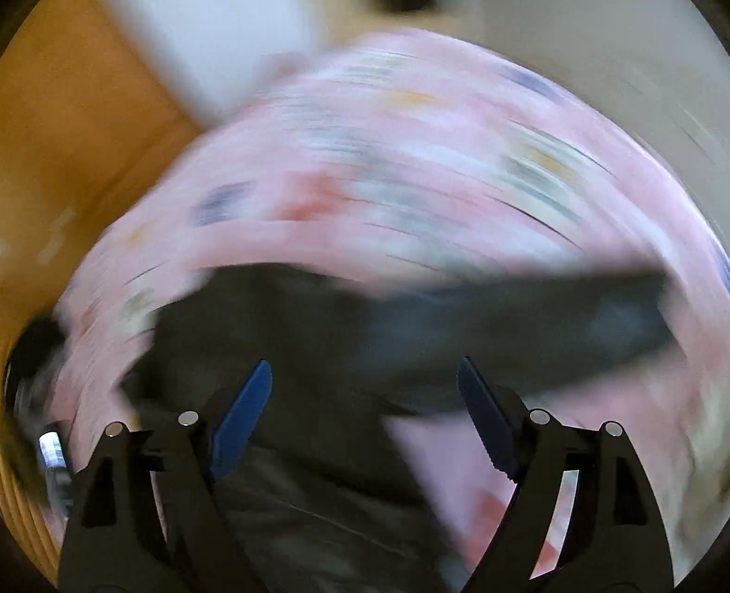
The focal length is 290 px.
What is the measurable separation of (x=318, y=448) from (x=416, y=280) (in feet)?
0.753

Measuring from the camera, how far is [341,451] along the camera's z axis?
0.918ft

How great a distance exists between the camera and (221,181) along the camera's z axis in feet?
1.880

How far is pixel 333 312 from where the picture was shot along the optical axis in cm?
34.4

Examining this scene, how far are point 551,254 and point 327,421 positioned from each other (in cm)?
34.0

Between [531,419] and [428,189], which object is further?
[428,189]

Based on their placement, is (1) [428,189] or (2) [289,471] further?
(1) [428,189]

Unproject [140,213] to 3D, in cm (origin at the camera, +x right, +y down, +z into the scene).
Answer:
(-73.1, -26.0, 69.9)

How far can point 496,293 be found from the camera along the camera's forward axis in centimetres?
30.5

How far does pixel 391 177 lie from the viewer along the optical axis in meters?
0.419

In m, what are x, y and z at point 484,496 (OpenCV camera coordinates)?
(0.125, 0.212, 0.231)

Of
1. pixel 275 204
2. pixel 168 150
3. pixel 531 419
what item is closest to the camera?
pixel 531 419

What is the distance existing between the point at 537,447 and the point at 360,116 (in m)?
0.602

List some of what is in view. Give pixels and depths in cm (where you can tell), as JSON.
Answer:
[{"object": "jacket", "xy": [344, 332], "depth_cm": 32.7}, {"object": "pink blanket", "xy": [409, 182], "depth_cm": 40.6}, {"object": "sleeve", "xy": [573, 317], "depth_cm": 25.8}, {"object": "pale wall", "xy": [596, 66]}]

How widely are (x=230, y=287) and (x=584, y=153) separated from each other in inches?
24.40

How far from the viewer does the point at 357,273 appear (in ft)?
1.257

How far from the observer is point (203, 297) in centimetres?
42.3

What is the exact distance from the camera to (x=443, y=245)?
14.19 inches
